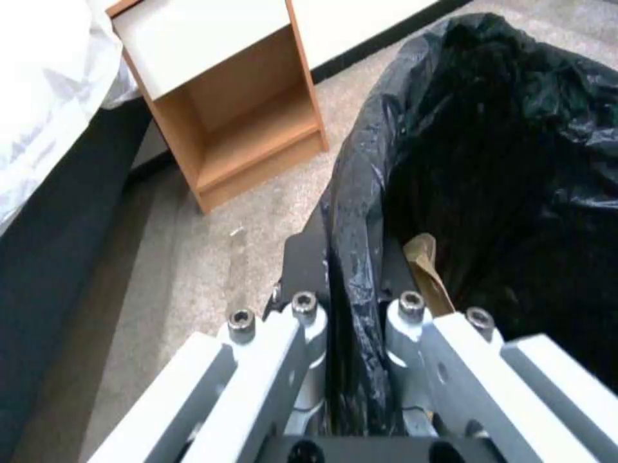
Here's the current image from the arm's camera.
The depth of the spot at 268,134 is 94.7 centimeters.
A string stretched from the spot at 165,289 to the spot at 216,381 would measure 80.1 centimeters.
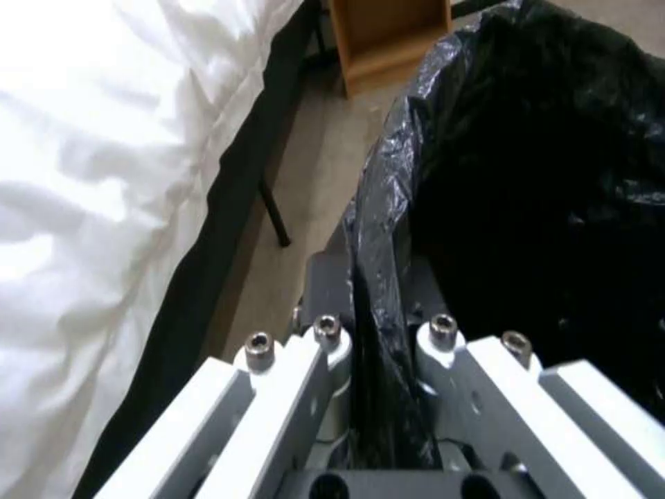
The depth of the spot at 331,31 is 157.9 centimeters.
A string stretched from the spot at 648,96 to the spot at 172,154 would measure 40.3 centimeters.
